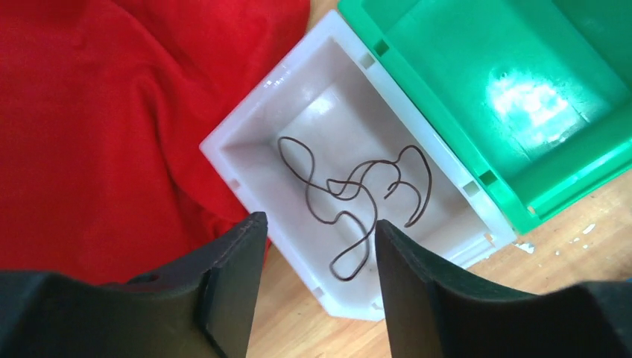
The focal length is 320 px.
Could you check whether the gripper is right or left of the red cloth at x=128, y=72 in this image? Right.
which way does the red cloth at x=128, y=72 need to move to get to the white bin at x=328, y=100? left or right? Right.
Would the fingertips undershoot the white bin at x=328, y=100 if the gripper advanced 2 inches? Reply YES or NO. YES.
